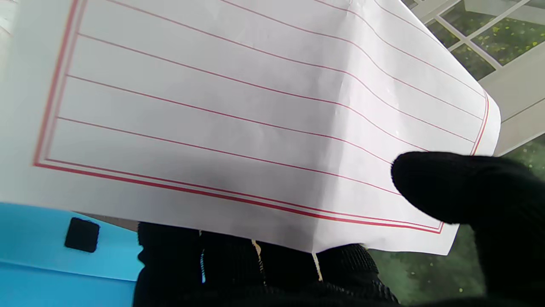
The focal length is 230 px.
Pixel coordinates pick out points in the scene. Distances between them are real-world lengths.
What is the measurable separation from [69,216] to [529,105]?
2.135 feet

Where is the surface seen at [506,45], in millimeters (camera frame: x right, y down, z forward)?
(432, -200, 430)

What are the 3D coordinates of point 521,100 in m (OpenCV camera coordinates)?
(0.428, -0.089, 0.401)

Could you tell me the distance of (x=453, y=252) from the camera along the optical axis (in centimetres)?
39.0

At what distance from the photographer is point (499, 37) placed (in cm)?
43.9

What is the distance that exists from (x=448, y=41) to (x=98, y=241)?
2.138 ft

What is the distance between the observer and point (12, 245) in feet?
0.471

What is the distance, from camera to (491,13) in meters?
0.455

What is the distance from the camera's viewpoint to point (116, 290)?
0.233 m

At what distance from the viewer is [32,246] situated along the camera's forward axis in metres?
0.153

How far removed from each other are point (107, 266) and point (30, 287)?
0.173 feet

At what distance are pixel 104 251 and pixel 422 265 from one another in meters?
0.464

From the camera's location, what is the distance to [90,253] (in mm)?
183

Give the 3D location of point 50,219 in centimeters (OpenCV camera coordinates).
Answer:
(-16.7, 5.0, 16.9)

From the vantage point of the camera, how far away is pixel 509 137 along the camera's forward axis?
15.59 inches

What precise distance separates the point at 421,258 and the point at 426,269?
18 millimetres

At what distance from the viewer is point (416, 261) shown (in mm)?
407
